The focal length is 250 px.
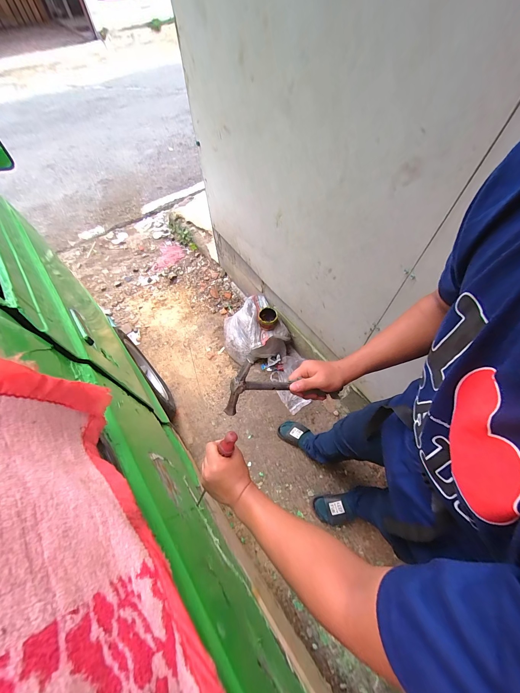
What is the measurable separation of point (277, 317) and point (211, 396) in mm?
560

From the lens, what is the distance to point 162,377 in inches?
56.94

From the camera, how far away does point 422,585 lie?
21.1 centimetres

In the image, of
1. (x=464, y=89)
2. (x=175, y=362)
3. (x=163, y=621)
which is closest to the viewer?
(x=163, y=621)

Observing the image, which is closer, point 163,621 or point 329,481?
point 163,621

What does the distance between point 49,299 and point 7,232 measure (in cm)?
30.0

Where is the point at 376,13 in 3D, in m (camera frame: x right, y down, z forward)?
(0.201, -0.577, 0.440)

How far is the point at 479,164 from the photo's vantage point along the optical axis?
433 millimetres

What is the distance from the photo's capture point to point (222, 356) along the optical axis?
4.908 ft

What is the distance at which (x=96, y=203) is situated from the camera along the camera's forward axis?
2253mm

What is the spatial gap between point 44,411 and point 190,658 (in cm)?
26.8

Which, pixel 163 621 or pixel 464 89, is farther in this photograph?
pixel 464 89

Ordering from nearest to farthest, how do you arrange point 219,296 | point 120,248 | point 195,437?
point 195,437 → point 219,296 → point 120,248

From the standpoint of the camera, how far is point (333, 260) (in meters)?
0.829

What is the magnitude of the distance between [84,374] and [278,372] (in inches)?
41.64

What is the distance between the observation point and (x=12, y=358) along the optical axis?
240 millimetres

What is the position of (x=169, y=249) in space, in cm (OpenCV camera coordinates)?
(-72.2, -77.4, 203.4)

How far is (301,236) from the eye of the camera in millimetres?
907

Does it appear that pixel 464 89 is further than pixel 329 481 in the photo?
No

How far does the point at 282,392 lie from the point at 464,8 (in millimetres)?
1251

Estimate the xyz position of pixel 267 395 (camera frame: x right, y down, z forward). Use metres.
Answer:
(0.041, 0.260, 1.345)

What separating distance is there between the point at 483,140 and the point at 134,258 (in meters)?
2.152

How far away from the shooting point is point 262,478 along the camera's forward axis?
1.149m
